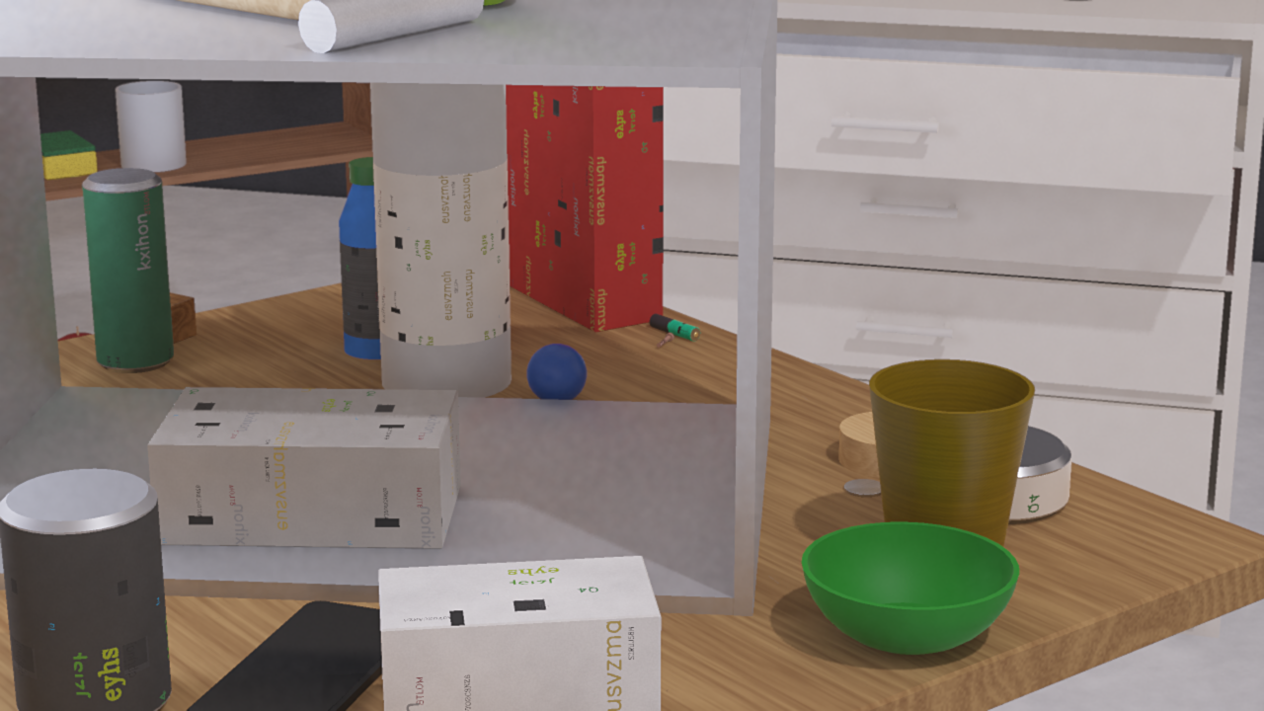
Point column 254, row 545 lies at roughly 1.3 m from the camera.
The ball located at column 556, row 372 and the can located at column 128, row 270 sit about 0.3 m from each other.
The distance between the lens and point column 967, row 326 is 2.7 m.
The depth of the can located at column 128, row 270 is 1.6 m.
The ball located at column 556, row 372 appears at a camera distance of 1.5 m.
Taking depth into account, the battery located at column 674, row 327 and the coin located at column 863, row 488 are 0.3 m apart.
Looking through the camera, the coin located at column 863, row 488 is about 1.4 m away.
